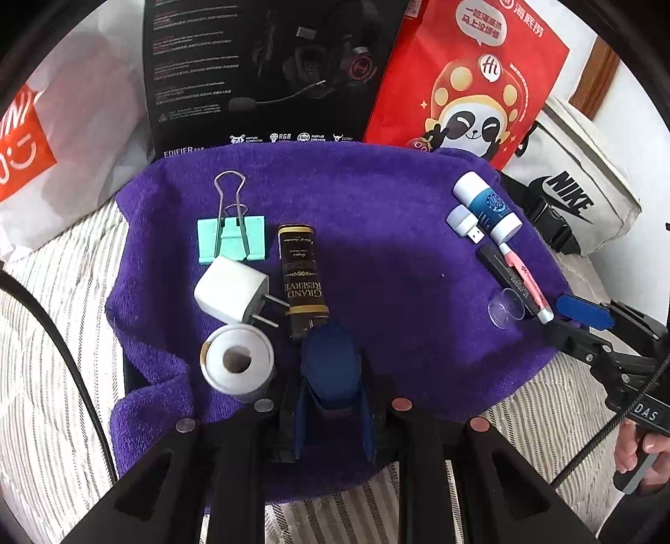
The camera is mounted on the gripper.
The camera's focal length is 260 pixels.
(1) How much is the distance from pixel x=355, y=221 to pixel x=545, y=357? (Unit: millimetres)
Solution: Around 168 mm, point to point.
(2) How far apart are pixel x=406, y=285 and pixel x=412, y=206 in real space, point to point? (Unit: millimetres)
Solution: The distance is about 86 mm.
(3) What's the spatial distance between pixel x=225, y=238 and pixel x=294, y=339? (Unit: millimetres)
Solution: 72 mm
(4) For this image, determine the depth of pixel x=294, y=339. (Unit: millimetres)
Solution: The depth is 124 mm.
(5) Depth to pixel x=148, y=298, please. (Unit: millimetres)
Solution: 99 mm, roughly.
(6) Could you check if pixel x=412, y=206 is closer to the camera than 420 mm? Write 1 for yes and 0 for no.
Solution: 1
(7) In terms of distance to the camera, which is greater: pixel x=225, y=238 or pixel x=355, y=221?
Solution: Pixel x=355, y=221 lies farther out.
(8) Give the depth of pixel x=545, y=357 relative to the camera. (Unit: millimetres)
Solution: That's 122 mm.
